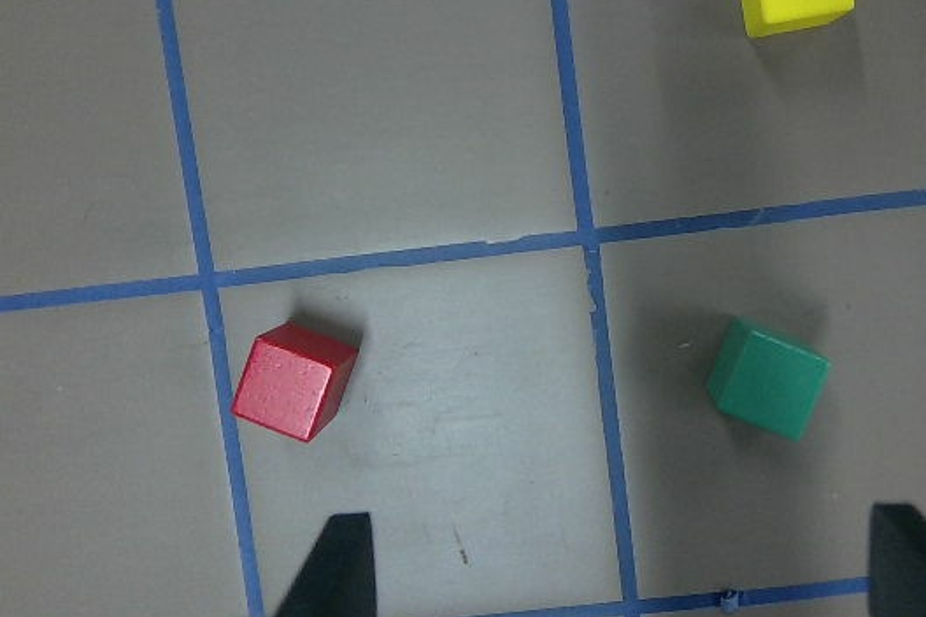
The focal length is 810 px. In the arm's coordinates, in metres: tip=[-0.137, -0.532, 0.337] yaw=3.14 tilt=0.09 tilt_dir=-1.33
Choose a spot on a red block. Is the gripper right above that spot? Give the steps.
Red block: at (295, 372)
Going straight down, the gripper lands at: (589, 312)
Error right in the image ~ -0.166 m
Error up in the image ~ -0.024 m
Image right, in the arm's axes = (cos(yaw), sin(yaw)) = (cos(3.14), sin(3.14)) = (-1.000, 0.002)
Image up, in the arm's axes = (-sin(yaw), cos(yaw)) = (-0.002, -1.000)
Move = error right * image right + error up * image up = -0.166 * (-1.000, 0.002) + (-0.024) * (-0.002, -1.000) = (0.166, 0.024) m
New position = tip + move = (-0.137, -0.532) + (0.166, 0.024) = (0.029, -0.508) m
Length of the move = sqrt(0.166**2 + 0.024**2) = 0.168 m
Lined up (within 0.02 m)? 0.168 >= 0.02, so no
